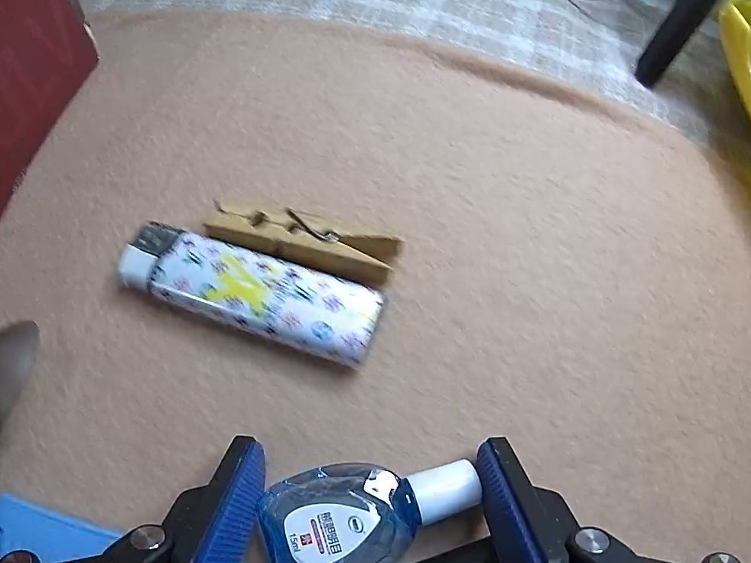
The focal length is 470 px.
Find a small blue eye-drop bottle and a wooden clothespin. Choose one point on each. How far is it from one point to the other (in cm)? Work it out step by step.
Small blue eye-drop bottle: pixel (339, 524), depth ~ 10.4 cm
Wooden clothespin: pixel (302, 241), depth ~ 13.4 cm
Gap across the image ~ 7.2 cm
Depth gap = 13.4 - 10.4 = 3.0 cm
Distance = sqrt(gap across the image**2 + depth gap**2) = sqrt(7.2**2 + 3.0**2) = 7.8 cm
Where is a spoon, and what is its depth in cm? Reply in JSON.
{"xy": [4, 376], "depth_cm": 12.1}
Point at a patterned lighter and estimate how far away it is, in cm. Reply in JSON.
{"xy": [252, 292], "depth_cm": 13.0}
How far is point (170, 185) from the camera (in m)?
0.15
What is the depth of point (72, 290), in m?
0.14
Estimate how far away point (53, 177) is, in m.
0.16
